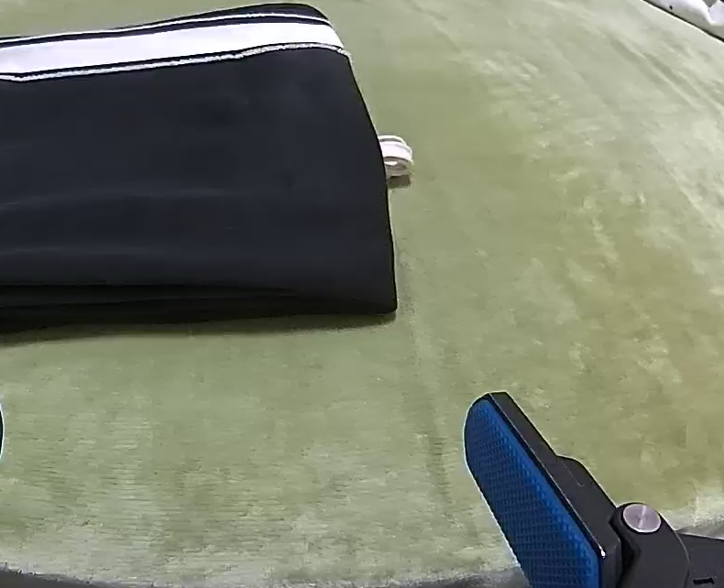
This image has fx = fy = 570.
What is the distance between the camera and the point at (266, 525)?
Answer:
Around 8.7 inches
What distance separates the point at (549, 11) from the camera?
Answer:
Around 23.8 inches
How far apart are the point at (512, 441) and the point at (191, 576) in real space, point to point?
Answer:
Around 6.6 inches
distance the point at (80, 402) and the point at (549, 11)
Answer:
Around 25.5 inches
what is distance of the point at (80, 402) to the camera
Answer:
Around 9.4 inches
What's the camera depth reading for the point at (512, 441)?
Answer:
Around 3.9 inches
dist the point at (266, 525) to the point at (128, 157)?
Answer:
Around 8.4 inches
From the camera, how far is the point at (128, 157)?
Answer:
Around 11.6 inches
